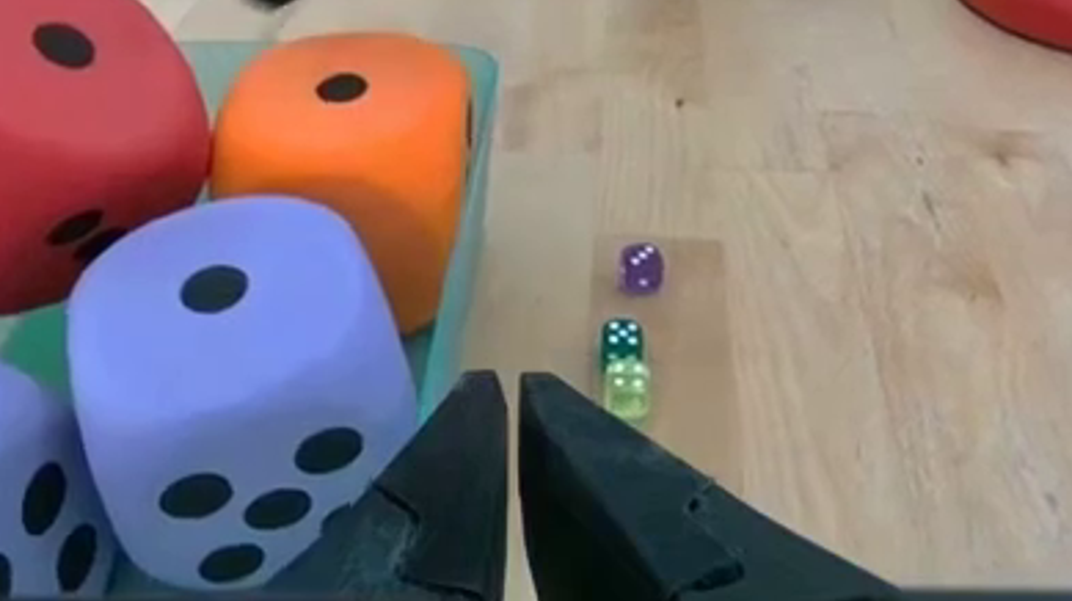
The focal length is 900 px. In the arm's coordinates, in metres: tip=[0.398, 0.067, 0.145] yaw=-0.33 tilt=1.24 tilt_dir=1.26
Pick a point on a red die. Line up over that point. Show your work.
Red die: at (20, 128)
Spot straight below the gripper: below the picture
Gap right in the picture: about -0.115 m
Gap up in the picture: about 0.121 m
Picture right, in the arm's axes = (cos(yaw), sin(yaw)) = (cos(-0.33), sin(-0.33)) = (0.946, -0.324)
Picture up, in the arm's axes = (-sin(yaw), cos(yaw)) = (0.324, 0.946)
Move = gap right * picture right + gap up * picture up = -0.115 * (0.946, -0.324) + 0.121 * (0.324, 0.946) = (-0.070, 0.152) m
Target = tip + move = (0.398, 0.067) + (-0.070, 0.152) = (0.328, 0.219) m
Distance to move = sqrt((-0.070)^2 + 0.152^2) = 0.167 m
Already lined up (within 0.02 m)? 0.167 >= 0.02, so no
